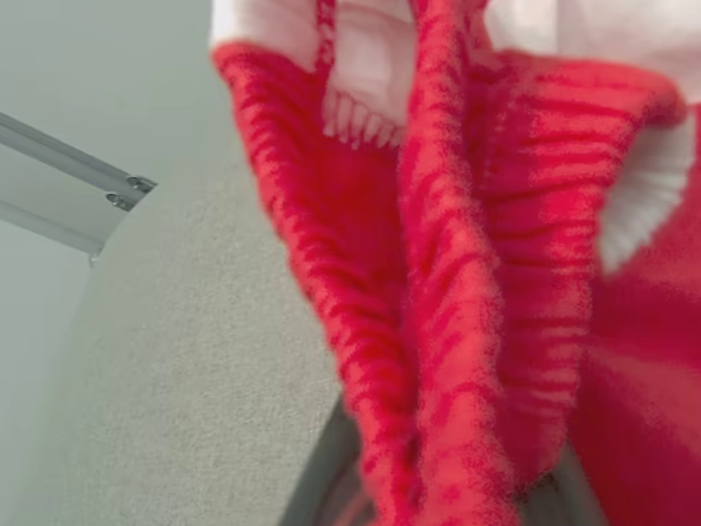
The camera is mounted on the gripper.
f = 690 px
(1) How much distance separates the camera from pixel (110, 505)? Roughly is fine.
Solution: About 15 inches
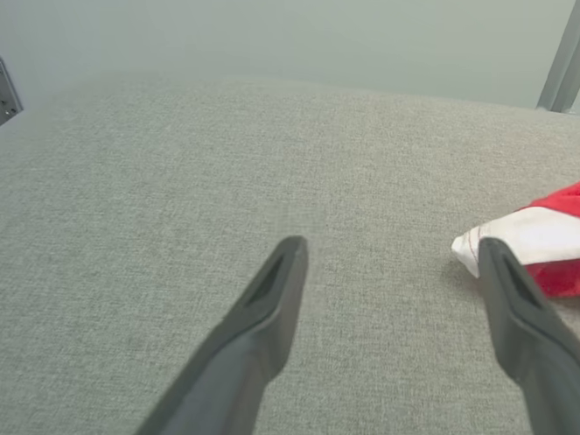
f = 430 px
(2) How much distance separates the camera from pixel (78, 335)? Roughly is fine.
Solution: About 9 inches
